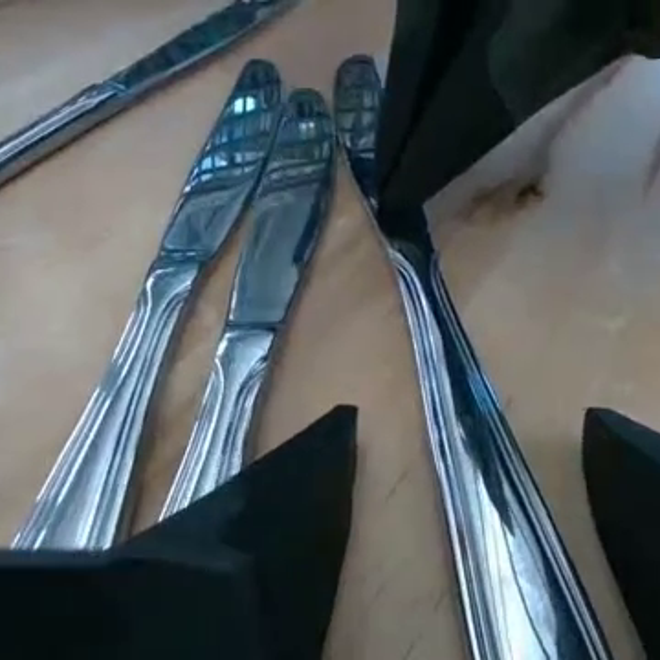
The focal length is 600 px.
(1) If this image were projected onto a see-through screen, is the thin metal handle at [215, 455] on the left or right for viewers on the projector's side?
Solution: left
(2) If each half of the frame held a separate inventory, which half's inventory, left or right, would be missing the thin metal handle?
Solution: right
